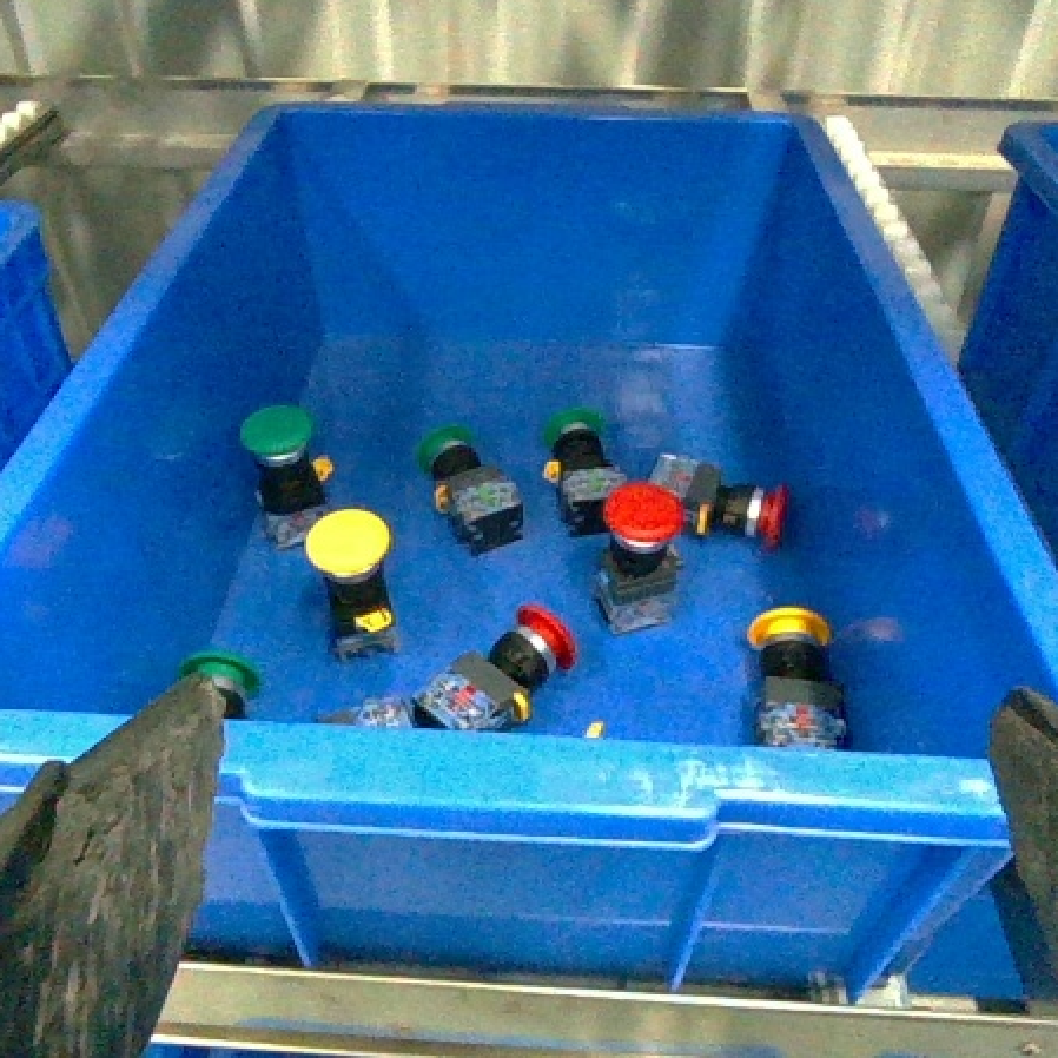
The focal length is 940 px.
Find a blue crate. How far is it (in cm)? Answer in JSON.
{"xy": [397, 269], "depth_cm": 69.5}
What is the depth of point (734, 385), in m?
0.681
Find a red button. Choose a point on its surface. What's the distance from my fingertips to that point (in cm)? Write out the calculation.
Where the fingertips would meet: pixel (597, 706), depth ≈ 10.2 cm
Red button: pixel (642, 514), depth ≈ 47.3 cm
Forward = object depth - fingertip depth = 47.3 - 10.2 = 37.1 cm
Right of the fingertips ≈ 5.5 cm
Down from the fingertips ≈ -1.8 cm
Total distance = √(forward² + right² + down²) = √(37.1² + 5.5² + (-1.8)²) = 37.5 cm
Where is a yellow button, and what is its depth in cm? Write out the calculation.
Location: (349, 540)
Edges: (305, 544), (389, 544)
Span in the image = 389 - 305 = 84 px
Actual span ≈ 4.1 cm
Distance from the camera = focal length × actual span / span in the image = 940 × 4.1 / 84 = 45.9 cm
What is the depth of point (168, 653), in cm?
44.1
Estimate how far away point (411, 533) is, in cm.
56.3
